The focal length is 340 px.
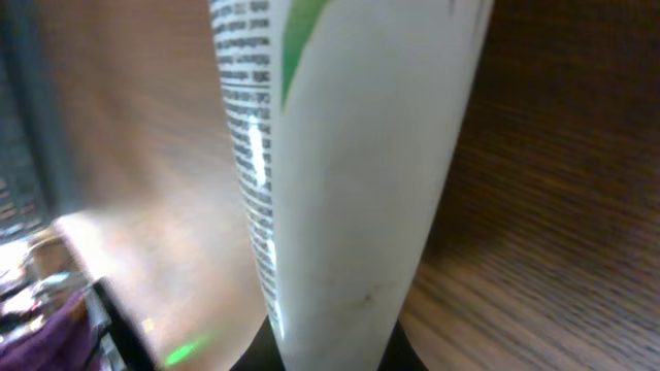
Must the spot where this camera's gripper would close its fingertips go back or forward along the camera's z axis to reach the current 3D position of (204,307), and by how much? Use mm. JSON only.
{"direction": "forward", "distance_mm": 152}

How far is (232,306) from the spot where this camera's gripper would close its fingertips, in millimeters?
140

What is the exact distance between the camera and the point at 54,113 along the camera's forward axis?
451 mm

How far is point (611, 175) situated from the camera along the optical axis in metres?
0.07

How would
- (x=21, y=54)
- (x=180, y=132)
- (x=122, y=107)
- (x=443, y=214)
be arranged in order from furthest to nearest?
1. (x=21, y=54)
2. (x=122, y=107)
3. (x=180, y=132)
4. (x=443, y=214)

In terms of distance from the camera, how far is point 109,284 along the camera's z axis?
0.49 m

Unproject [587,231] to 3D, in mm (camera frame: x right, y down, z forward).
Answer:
(59, 11, 75)

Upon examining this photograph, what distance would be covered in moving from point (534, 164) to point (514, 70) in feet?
0.07

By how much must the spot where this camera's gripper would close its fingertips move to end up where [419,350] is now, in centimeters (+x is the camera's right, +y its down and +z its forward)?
(3.2, 2.3, 2.1)

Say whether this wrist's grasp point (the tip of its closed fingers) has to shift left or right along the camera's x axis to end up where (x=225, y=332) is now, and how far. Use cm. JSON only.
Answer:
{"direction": "left", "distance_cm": 7.1}

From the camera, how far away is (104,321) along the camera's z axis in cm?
46.8

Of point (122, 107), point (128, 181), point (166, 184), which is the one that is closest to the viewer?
point (166, 184)

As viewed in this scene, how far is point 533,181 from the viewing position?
0.262 feet

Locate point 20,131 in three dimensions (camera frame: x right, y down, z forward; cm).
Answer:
(-39.5, -6.8, 42.7)

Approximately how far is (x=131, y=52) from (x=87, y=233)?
40.6 centimetres

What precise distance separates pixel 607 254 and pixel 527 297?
0.072 feet

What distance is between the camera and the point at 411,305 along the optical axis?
11.3cm

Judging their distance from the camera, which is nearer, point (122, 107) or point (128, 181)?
point (122, 107)

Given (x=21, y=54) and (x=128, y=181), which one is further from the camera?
(x=21, y=54)

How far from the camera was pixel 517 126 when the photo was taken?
8.0cm

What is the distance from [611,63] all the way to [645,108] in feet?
0.04

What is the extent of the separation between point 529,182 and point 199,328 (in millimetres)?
267

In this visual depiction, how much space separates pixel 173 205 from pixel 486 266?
0.21m

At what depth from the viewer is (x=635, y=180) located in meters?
0.07

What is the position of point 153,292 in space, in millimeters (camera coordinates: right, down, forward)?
(-175, 109, 334)

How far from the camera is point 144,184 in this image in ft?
0.90

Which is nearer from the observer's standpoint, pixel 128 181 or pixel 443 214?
pixel 443 214
